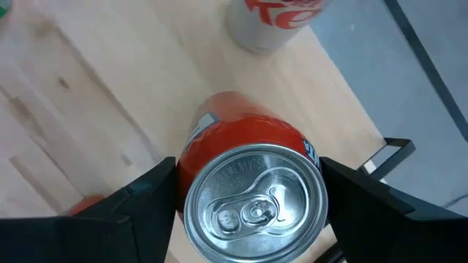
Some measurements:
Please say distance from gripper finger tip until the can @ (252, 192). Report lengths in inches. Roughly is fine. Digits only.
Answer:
1
